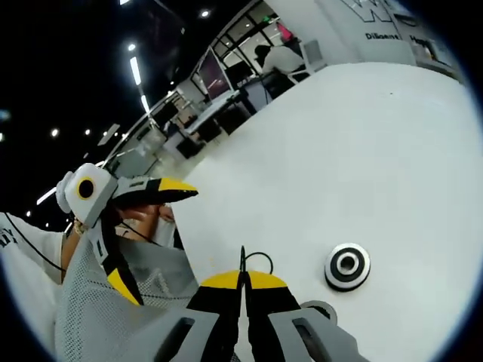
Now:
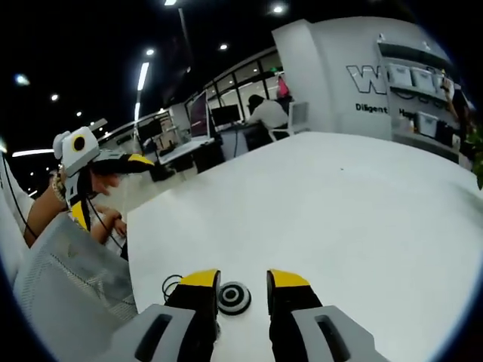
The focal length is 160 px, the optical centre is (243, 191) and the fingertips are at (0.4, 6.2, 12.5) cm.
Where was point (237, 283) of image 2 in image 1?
[354, 245]
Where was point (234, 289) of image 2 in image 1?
[351, 254]
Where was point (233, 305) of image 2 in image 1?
[350, 277]
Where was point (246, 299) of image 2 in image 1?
[367, 268]
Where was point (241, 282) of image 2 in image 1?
[358, 243]
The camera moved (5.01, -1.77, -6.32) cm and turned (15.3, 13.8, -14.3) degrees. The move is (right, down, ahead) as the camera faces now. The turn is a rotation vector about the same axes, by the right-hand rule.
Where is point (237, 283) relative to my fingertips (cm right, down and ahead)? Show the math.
Match in image 1: (354, 245)
Lens distortion: too large to triangulate
Depth by eye ~ 17.5 cm
Right of the camera ~ -0.8 cm
Down from the camera ~ 11.4 cm
From the fingertips = (right, down, depth) - fingertips = (-0.8, 11.4, 17.5) - (0.4, 6.2, 12.5) = (-1.2, 5.2, 5.0) cm
Between the fingers? no
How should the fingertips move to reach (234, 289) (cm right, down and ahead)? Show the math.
Match in image 1: (351, 254)
Lens distortion: too large to triangulate
Depth by eye ~ 16.5 cm
Right of the camera ~ -1.1 cm
Down from the camera ~ 11.7 cm
From the fingertips = (right, down, depth) - fingertips = (-1.1, 11.7, 16.5) - (0.4, 6.2, 12.5) = (-1.5, 5.5, 4.0) cm
Between the fingers? no
